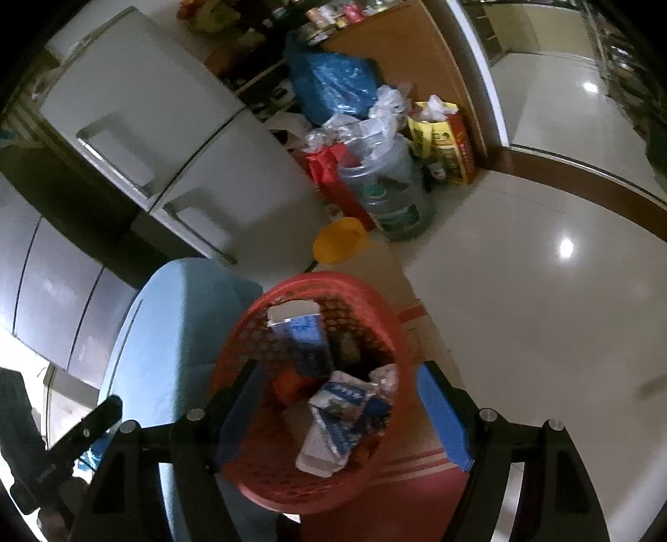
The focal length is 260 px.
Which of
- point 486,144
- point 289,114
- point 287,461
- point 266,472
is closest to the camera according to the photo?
point 266,472

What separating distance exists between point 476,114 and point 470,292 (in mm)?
703

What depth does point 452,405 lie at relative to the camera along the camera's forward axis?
7.8cm

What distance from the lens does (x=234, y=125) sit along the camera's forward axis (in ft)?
2.28

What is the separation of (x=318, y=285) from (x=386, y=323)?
10.1 cm

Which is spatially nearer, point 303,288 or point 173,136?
point 303,288

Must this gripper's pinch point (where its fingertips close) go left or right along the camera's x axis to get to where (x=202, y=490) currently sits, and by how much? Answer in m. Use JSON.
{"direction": "left", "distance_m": 0.035}

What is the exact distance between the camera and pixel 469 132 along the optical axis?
781 mm

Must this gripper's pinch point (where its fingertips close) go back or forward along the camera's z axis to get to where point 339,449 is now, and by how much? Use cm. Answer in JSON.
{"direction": "forward", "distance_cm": 9.9}

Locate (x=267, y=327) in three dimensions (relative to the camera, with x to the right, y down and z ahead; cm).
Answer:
(-8.8, 4.3, 31.3)

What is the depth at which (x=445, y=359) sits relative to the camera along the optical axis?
0.29 meters

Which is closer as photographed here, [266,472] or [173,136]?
[266,472]

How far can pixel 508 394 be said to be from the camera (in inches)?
20.15

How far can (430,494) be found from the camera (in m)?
0.20

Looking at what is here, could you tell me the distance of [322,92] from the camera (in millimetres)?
868

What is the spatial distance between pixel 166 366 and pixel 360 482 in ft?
0.90

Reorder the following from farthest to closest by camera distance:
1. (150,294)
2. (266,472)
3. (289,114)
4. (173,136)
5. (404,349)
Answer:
(289,114)
(173,136)
(150,294)
(266,472)
(404,349)

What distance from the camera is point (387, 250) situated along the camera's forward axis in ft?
1.33

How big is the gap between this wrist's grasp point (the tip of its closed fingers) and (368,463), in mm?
83

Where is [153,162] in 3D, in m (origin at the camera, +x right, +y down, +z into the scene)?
(-0.598, -0.425, 0.591)

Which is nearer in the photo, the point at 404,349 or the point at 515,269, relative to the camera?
the point at 404,349

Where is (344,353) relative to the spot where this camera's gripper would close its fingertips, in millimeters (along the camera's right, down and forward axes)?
(7, 34, 166)

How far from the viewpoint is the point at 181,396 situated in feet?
0.74

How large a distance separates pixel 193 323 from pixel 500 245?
0.86 m

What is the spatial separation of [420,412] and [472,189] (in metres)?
0.95

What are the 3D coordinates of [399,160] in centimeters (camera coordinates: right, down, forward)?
(19.8, -42.1, 71.8)

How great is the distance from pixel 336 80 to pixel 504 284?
1.01 m
